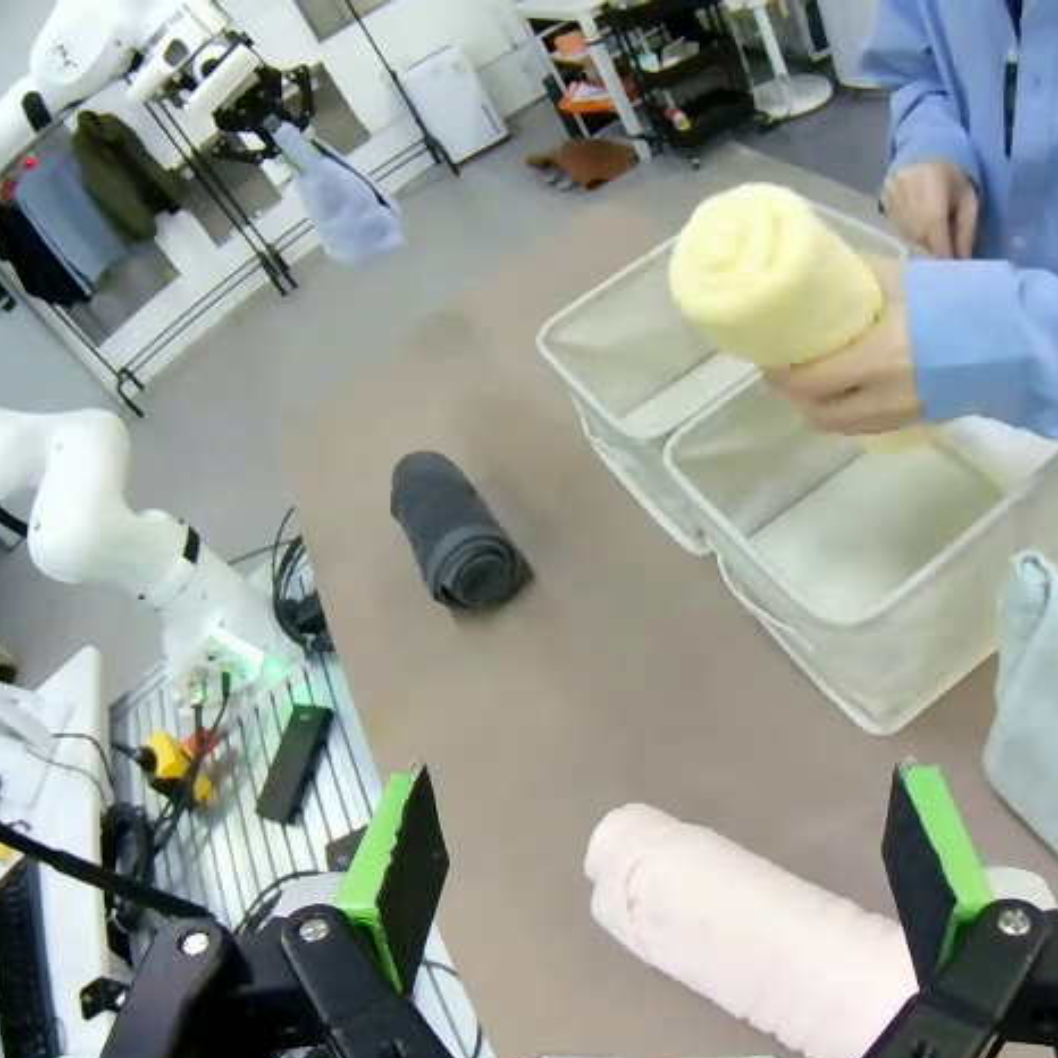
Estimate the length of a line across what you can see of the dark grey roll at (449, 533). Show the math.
Actual size ≈ 7.7 cm
Endpoints: (416, 557), (486, 507)
Apparent size = sqrt((486 - 416)^2 + (557 - 507)^2) = 86 px
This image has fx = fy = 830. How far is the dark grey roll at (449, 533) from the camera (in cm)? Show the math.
Depth = focal length * actual size / apparent size = 830 * 7.7 / 86 = 74.3 cm
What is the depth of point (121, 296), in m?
3.552
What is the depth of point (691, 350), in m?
0.808
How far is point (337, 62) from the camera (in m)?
3.433
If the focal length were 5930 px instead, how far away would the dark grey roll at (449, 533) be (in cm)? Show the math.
Depth = focal length * actual size / apparent size = 5930 * 7.7 / 86 = 530.9 cm
